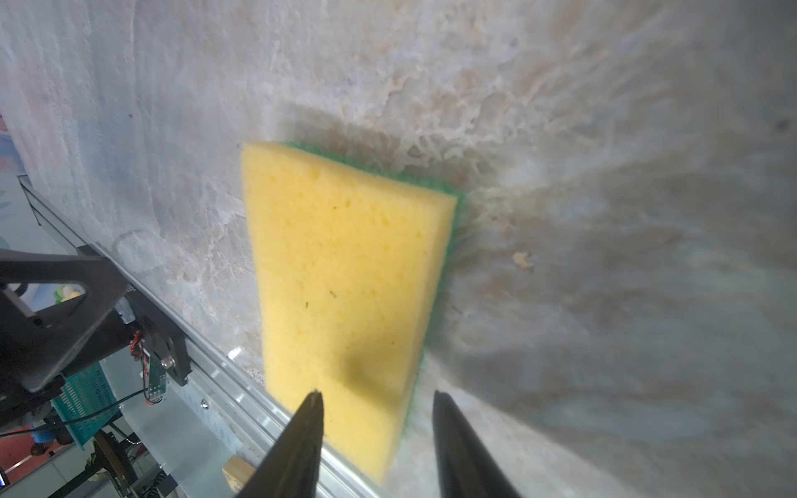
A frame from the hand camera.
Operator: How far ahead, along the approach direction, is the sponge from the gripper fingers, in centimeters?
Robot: 1.3 centimetres more.
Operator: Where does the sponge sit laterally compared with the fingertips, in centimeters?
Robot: Estimate: 1.0 centimetres left.
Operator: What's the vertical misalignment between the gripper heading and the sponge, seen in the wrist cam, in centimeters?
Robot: Looks like 5.5 centimetres up.
